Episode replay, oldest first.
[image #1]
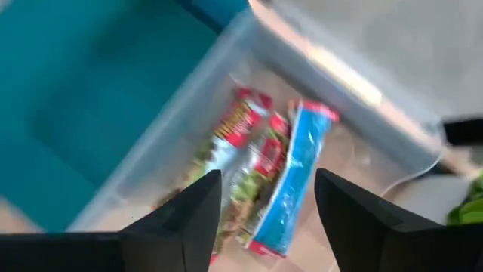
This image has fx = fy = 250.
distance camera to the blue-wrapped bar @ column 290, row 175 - 6.8 inches
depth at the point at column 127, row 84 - 8.2 inches
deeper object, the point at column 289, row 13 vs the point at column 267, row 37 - The point at column 289, row 13
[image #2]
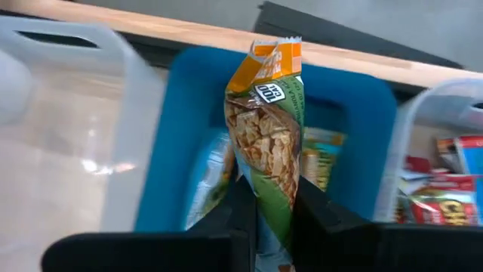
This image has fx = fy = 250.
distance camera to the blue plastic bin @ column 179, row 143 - 6.6 inches
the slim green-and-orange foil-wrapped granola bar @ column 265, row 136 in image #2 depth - 3.0 inches
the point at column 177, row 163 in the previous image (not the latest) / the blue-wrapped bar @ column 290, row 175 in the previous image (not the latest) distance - 3.7 inches
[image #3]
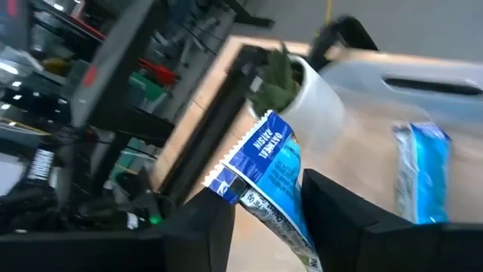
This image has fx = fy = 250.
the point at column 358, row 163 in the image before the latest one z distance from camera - 5.5 inches
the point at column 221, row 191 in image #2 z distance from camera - 7.1 inches
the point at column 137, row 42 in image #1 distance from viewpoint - 8.3 inches
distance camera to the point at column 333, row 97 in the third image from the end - 7.4 inches
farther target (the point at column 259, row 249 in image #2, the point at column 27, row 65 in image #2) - The point at column 27, row 65 in image #2
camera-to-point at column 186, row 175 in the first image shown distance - 7.0 inches
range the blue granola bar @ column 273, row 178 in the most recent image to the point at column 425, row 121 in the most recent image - 7.2 inches
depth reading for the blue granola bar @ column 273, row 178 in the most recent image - 3.3 inches
